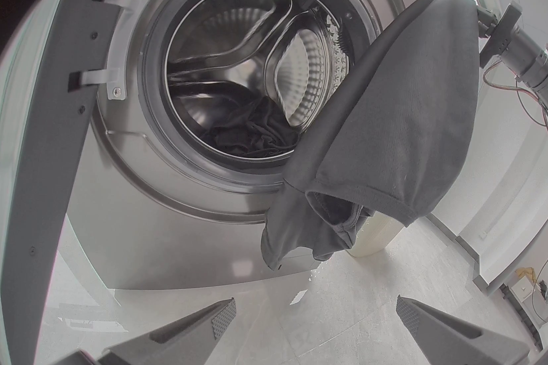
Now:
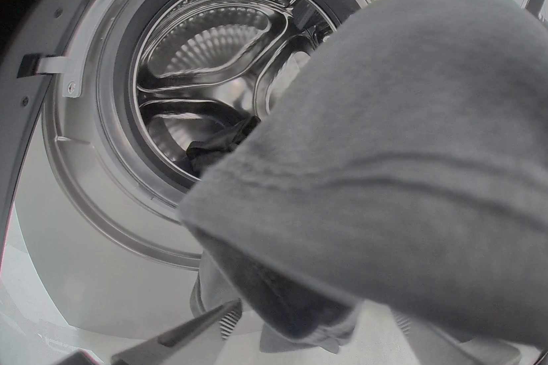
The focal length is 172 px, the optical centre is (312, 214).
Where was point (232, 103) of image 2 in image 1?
[244, 82]
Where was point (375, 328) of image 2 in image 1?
[370, 282]
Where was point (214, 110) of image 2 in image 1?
[226, 90]
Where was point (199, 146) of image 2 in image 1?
[220, 125]
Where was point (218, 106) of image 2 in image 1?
[230, 86]
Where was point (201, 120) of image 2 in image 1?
[214, 98]
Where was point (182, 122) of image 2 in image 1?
[195, 101]
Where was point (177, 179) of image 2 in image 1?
[209, 155]
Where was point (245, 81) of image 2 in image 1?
[255, 61]
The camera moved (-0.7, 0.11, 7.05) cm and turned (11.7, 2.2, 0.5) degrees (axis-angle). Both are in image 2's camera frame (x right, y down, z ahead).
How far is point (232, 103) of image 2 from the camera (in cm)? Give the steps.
Same point in image 1: (244, 82)
Lens distortion: too large to triangulate
Depth by eye ≈ 33.0 cm
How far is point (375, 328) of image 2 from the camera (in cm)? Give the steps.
Same point in image 1: (370, 282)
Lens distortion: too large to triangulate
Depth by eye ≈ 51.7 cm
